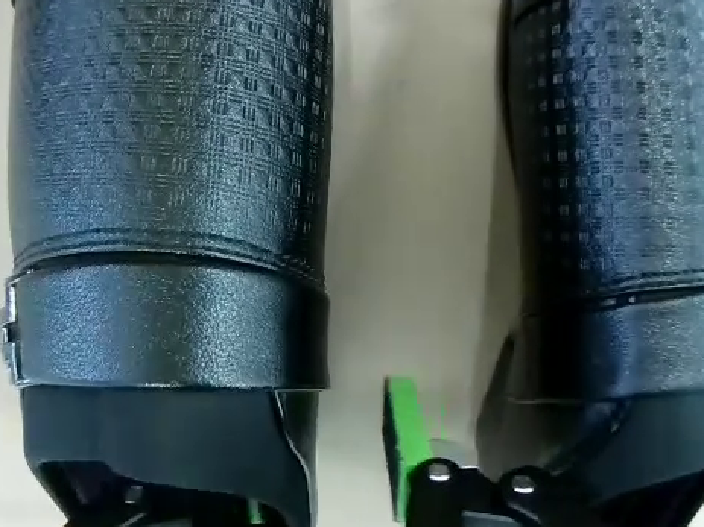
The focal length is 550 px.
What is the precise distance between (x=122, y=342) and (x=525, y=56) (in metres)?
0.12

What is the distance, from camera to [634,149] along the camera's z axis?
10.8 cm

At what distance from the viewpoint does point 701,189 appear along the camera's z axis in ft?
0.34

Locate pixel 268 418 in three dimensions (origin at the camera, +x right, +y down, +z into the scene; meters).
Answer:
(-0.014, 0.026, 0.090)

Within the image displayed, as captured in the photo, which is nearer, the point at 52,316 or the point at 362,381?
the point at 52,316

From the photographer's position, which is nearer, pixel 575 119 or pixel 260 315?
pixel 260 315

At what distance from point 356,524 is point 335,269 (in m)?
0.14

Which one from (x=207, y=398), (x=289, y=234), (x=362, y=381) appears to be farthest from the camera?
(x=362, y=381)

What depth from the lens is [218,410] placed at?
0.09 meters

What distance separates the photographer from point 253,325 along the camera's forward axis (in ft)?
0.31

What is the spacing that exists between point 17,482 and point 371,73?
0.26 m

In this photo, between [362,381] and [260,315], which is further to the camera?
[362,381]

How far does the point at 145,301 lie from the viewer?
89mm

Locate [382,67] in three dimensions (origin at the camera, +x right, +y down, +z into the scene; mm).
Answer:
(9, -56, 152)

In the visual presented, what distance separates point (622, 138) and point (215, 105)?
85mm

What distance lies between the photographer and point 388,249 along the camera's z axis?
180 millimetres

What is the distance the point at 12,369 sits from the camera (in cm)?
9.4

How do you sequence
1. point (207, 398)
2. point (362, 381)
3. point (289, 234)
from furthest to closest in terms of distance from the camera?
point (362, 381)
point (289, 234)
point (207, 398)

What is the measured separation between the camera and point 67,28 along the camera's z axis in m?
0.10

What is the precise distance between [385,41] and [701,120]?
88mm

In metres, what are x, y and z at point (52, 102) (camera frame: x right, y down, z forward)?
(-0.060, -0.033, 0.097)

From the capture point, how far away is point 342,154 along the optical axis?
0.538 feet

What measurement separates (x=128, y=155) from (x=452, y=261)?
0.12 m
